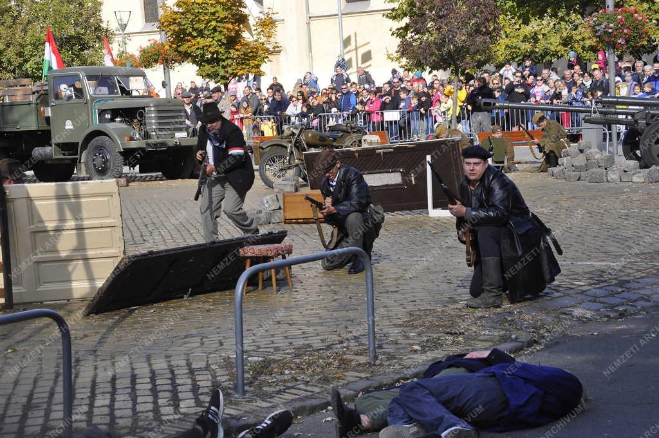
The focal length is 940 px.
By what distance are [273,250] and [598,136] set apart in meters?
14.0

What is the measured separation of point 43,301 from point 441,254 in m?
4.71

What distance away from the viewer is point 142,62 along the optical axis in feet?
117

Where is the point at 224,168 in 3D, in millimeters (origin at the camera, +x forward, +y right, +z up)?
(10867, -1208, 584)

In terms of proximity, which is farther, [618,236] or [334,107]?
[334,107]

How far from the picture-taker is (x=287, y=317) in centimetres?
815

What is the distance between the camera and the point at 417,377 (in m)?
6.20

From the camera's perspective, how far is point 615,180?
59.4ft

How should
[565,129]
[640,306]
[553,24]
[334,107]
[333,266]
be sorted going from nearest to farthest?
[640,306]
[333,266]
[565,129]
[334,107]
[553,24]

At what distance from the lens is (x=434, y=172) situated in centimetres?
789

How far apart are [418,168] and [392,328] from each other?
26.1ft

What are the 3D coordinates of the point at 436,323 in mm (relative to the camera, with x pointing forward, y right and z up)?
(7633, 864, -848)

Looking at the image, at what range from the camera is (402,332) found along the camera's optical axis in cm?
745

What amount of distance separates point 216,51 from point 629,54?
1305 centimetres

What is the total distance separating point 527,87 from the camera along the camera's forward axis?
23.2 m

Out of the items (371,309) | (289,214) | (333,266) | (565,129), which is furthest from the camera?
(565,129)

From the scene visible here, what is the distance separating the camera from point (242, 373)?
19.1 ft

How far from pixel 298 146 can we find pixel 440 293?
10.5 meters

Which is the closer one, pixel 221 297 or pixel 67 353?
pixel 67 353

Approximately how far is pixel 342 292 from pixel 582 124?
1451 centimetres

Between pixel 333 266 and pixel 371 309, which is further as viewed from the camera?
pixel 333 266

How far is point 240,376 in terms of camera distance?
5820 millimetres

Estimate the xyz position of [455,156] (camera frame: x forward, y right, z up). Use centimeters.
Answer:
(1508, 203, 101)
